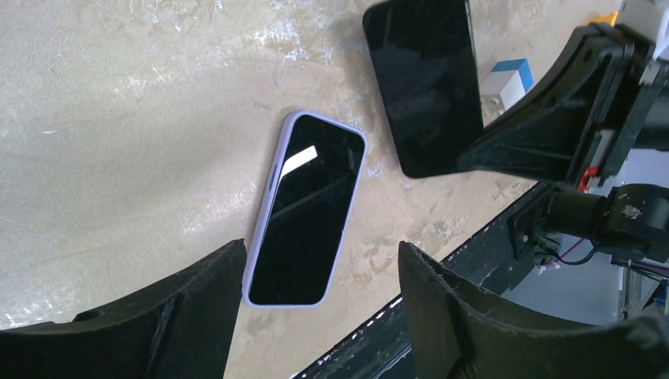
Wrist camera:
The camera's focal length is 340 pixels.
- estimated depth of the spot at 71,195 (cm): 18.5
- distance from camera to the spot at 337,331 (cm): 31.6
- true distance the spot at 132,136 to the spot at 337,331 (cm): 23.4
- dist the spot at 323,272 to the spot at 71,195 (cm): 17.6
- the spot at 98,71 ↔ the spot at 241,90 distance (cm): 7.9
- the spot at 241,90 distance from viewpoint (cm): 22.7
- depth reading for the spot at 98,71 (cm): 18.2
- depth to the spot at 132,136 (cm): 19.6
